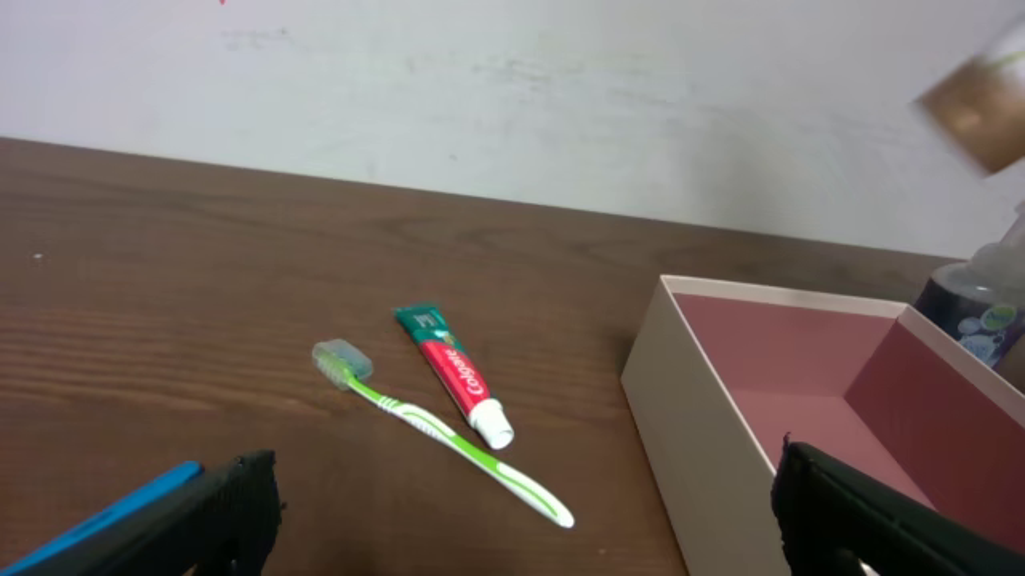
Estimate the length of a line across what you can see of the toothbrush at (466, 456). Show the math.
Actual span ≈ 18.6 cm
Opposite edges: (315, 344), (557, 524)
Span in the image = √((557 − 315)² + (524 − 344)²) = 302 px
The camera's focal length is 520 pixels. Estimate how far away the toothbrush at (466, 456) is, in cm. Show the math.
Distance from the camera = focal length × actual span / span in the image = 520 × 18.6 / 302 = 32.0 cm
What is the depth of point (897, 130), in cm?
60.8
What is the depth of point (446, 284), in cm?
44.5
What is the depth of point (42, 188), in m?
0.458
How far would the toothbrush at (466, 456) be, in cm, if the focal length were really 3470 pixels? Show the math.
Distance from the camera = focal length × actual span / span in the image = 3470 × 18.6 / 302 = 213.7 cm
